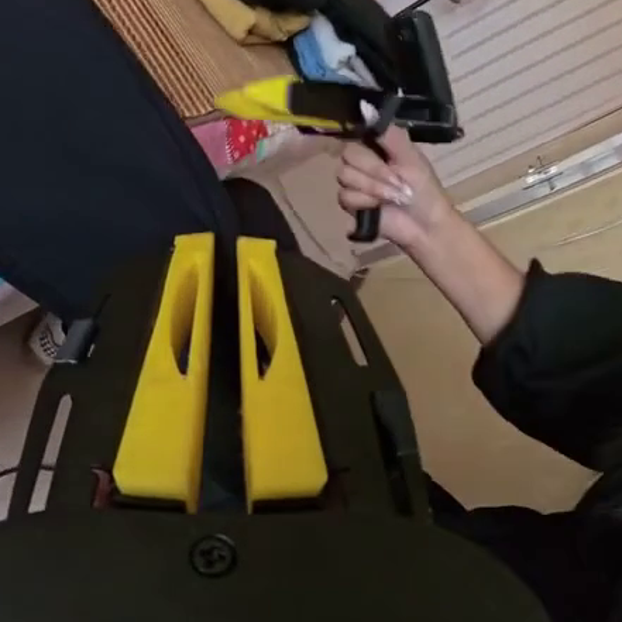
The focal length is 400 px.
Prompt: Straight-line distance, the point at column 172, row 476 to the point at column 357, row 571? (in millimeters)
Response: About 34 mm

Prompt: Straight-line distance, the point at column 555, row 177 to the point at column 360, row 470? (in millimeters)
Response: About 2032 mm

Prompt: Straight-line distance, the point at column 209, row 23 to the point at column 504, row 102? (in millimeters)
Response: About 2279 mm

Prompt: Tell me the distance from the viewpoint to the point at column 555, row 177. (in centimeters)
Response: About 162.7 cm

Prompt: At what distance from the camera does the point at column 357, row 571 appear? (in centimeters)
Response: About 5.2 cm

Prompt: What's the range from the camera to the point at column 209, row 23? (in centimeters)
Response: About 42.4 cm

